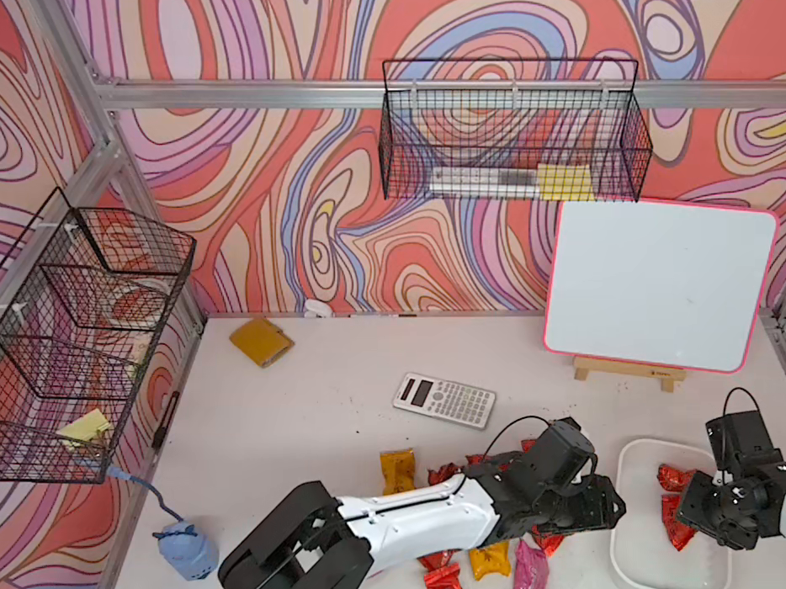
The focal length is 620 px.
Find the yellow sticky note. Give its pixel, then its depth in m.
(92, 422), 0.734 m
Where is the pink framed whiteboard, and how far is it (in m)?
(642, 281), 1.032 m
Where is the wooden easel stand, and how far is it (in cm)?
(667, 375), 106.6 cm
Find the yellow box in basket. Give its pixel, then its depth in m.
(558, 182), 0.836 m
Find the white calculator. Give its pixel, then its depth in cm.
(462, 403), 107.3 cm
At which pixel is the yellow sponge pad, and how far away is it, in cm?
(259, 337), 118.1 cm
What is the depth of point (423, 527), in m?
0.553
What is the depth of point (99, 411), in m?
0.741
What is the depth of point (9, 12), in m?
0.764
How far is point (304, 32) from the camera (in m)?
0.869
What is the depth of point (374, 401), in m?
1.089
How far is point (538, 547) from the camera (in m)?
0.914
